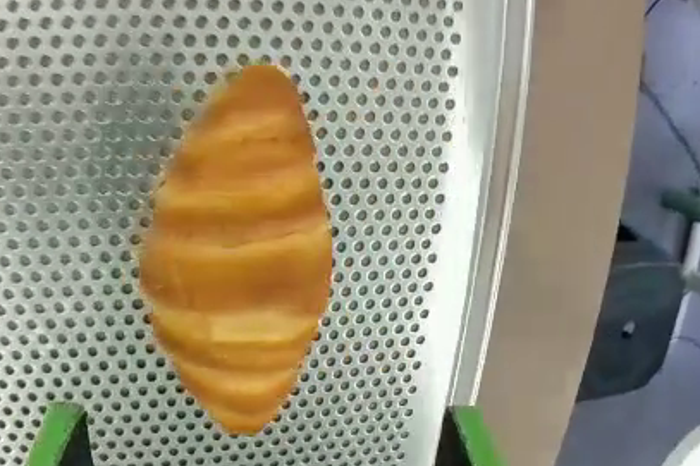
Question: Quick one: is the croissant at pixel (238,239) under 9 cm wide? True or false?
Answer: True.

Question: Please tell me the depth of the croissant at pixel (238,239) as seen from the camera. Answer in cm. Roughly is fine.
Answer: About 21 cm from the camera.

